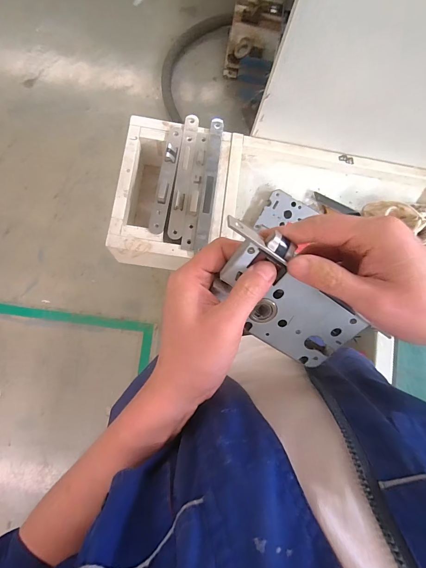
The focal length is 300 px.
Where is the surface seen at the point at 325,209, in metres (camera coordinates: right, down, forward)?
(0.196, -0.130, 0.524)

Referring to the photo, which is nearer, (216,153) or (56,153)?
(216,153)

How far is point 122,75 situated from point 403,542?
221.5cm

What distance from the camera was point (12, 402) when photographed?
152.2cm

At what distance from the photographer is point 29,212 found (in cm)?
161.9

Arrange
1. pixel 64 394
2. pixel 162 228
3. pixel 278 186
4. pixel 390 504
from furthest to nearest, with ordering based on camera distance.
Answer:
pixel 64 394 → pixel 278 186 → pixel 162 228 → pixel 390 504

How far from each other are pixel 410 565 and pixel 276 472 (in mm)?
71

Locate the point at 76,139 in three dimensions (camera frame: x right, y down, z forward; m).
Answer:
(-0.716, -0.755, 1.574)

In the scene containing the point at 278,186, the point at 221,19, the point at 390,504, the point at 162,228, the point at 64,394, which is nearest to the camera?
the point at 390,504

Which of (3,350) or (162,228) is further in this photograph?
(3,350)

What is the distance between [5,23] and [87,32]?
1.425 feet

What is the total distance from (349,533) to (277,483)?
0.042 meters

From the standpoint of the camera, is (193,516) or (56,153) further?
(56,153)

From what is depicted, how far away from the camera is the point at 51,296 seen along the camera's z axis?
1.602 metres

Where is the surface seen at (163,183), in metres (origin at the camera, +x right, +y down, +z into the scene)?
(-0.074, -0.151, 0.450)

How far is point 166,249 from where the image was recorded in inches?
17.22

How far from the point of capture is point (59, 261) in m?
1.613

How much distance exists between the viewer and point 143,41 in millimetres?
1828

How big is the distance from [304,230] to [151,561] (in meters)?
0.230

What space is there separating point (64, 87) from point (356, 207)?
1847 mm

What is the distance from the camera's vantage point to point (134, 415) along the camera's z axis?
0.232m

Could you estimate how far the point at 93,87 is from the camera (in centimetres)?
171.3

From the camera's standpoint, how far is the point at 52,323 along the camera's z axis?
62.66 inches
